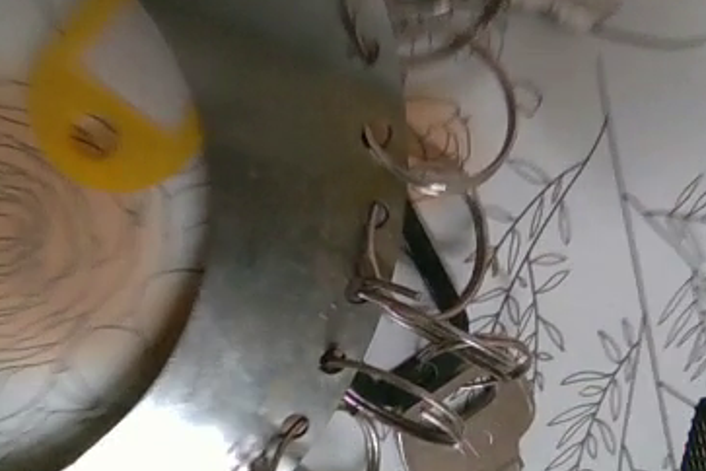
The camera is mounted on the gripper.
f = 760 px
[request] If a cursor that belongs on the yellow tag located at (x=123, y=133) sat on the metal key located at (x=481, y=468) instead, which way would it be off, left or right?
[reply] Right.
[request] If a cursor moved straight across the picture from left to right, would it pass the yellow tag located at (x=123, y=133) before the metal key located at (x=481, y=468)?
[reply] Yes.
